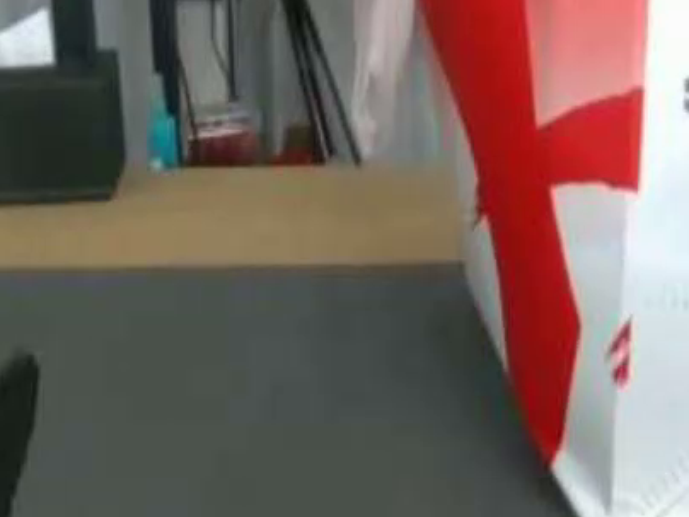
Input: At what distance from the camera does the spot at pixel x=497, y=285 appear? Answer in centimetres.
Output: 42.3cm
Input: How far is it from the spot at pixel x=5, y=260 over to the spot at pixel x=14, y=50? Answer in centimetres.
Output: 23.1cm
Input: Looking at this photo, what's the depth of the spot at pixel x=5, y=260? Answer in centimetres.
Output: 68.4cm
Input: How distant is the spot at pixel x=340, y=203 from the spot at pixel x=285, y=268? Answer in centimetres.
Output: 15.5cm
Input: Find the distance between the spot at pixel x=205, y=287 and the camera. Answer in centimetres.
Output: 63.9cm
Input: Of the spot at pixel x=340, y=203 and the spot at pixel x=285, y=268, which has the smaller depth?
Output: the spot at pixel x=285, y=268
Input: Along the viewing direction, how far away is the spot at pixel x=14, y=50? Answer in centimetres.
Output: 84.4cm
